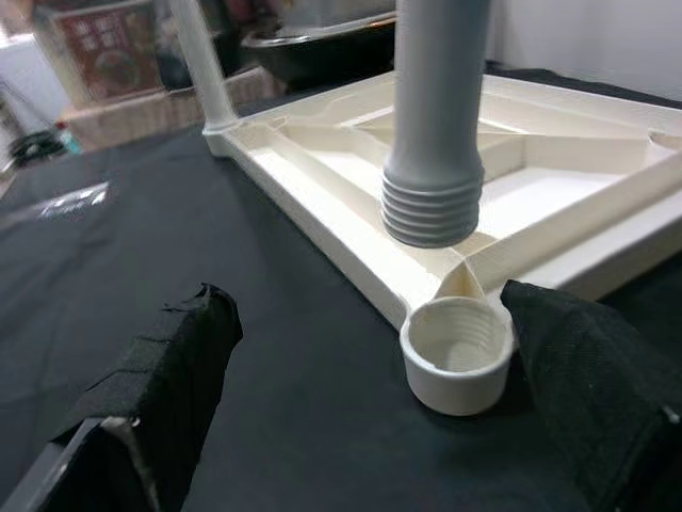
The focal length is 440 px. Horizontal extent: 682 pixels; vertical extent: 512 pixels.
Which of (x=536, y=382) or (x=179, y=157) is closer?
(x=536, y=382)

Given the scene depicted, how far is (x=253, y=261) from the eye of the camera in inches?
14.57

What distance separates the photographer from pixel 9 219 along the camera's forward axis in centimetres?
55.5

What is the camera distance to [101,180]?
24.01 inches

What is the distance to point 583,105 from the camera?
0.410 metres

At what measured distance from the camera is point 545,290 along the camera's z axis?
0.300 feet

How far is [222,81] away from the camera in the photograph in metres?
0.561

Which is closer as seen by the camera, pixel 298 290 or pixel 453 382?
pixel 453 382

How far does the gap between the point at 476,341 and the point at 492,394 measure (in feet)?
0.086

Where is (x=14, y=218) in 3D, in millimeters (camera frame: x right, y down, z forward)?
(-424, -50, 552)

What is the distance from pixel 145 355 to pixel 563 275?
0.664 ft

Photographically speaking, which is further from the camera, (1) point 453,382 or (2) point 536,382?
(1) point 453,382

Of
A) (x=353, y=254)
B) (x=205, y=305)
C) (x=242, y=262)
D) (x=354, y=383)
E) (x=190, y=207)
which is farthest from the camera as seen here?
(x=190, y=207)

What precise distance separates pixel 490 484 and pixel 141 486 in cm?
17.1

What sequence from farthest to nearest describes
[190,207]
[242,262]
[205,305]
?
[190,207] > [242,262] > [205,305]

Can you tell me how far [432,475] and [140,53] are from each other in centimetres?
112.7

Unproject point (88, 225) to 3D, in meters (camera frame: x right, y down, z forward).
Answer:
(-0.293, -0.036, 0.493)

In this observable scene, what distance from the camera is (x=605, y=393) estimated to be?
0.069 m

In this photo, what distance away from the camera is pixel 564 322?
0.264 ft

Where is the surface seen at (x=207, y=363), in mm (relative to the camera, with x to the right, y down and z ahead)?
(-27, 21, 86)

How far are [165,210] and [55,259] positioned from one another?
0.118 meters

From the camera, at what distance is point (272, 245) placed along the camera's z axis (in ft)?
1.259

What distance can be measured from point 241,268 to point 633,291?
281 mm
